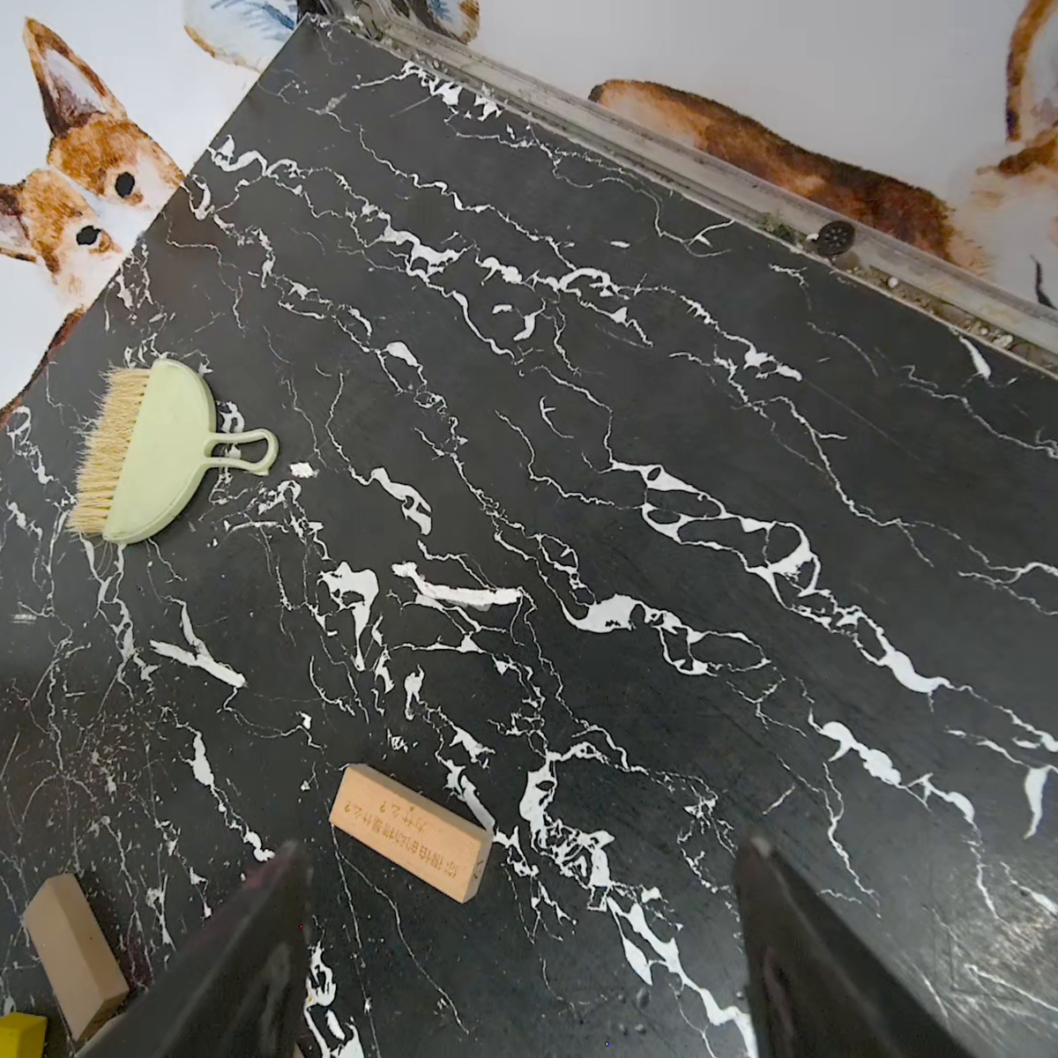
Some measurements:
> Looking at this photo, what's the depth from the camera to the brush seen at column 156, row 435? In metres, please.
About 0.390 m from the camera.
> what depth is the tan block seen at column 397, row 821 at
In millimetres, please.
265 mm.
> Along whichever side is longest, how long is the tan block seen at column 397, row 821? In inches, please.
It comes to about 3.0 in.
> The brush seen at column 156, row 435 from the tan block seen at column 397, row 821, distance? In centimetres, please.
approx 28.8 cm
